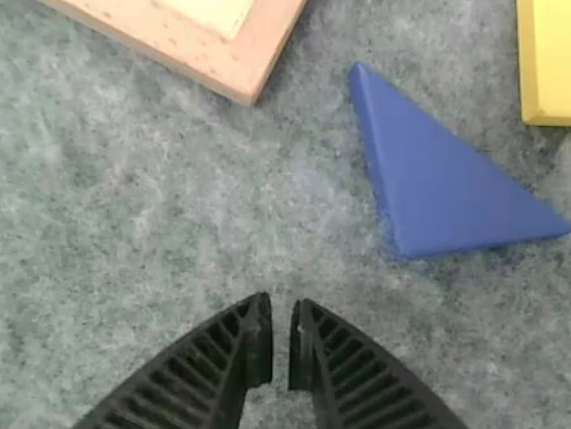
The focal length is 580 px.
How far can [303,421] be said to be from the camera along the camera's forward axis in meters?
0.140

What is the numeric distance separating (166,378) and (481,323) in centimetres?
8.5

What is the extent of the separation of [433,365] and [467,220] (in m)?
0.037

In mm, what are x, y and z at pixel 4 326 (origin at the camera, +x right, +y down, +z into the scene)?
(-63, 25, 132)

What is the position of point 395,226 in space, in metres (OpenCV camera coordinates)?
(0.026, 0.003, 0.137)

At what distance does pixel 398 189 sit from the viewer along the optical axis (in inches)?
5.43

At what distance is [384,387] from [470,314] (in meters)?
0.055

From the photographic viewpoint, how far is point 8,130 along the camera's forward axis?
0.445 feet

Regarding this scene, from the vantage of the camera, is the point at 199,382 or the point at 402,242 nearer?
the point at 199,382

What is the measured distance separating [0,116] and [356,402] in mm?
102

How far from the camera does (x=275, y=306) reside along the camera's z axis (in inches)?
5.53

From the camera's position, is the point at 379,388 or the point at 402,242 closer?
the point at 379,388

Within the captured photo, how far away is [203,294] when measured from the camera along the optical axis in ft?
0.456

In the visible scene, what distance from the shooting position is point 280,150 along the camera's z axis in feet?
0.473

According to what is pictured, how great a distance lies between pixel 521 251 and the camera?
0.151 metres

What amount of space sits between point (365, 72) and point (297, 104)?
1.8cm

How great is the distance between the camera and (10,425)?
13.1cm

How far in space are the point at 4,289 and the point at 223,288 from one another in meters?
0.049

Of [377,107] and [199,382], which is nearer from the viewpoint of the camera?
[199,382]

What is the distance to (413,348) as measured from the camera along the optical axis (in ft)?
0.475

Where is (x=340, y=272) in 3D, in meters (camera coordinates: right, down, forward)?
(0.014, 0.014, 0.144)
